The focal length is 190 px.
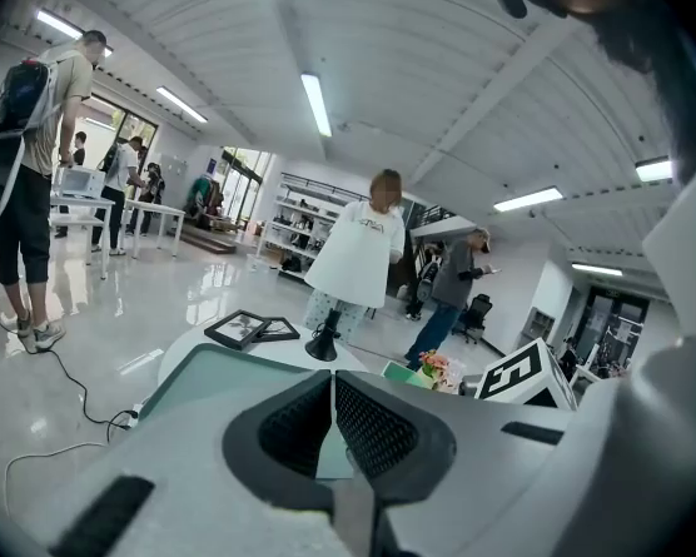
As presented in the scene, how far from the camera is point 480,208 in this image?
349.0cm

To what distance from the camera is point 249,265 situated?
306.2 centimetres

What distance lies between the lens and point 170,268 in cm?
189.0

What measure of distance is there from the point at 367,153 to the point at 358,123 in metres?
0.857

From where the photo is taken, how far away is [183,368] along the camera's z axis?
254 millimetres

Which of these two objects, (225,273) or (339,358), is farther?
(225,273)

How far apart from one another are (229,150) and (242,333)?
572.3cm

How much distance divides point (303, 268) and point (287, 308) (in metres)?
1.388

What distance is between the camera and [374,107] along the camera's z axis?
6.313 feet

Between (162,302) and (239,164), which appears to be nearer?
(162,302)

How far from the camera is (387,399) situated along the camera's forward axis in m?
0.072

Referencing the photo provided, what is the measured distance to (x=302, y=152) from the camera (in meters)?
3.493

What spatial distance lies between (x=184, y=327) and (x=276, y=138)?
3965mm

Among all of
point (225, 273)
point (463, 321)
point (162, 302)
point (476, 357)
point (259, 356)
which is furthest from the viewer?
point (463, 321)

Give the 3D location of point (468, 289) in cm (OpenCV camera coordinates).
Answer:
(114.2, 10.5, 164.4)

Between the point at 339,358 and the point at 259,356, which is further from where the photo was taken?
the point at 339,358

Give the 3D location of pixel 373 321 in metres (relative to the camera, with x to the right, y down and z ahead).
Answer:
(0.421, 0.692, 3.034)

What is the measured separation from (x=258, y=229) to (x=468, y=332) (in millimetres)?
5671

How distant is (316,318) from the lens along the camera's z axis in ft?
3.901

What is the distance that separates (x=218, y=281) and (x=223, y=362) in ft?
7.727

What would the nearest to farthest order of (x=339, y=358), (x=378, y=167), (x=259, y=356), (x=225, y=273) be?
1. (x=259, y=356)
2. (x=339, y=358)
3. (x=225, y=273)
4. (x=378, y=167)

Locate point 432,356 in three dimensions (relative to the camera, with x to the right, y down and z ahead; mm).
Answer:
(442, 401, 908)

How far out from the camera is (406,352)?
90.86 inches
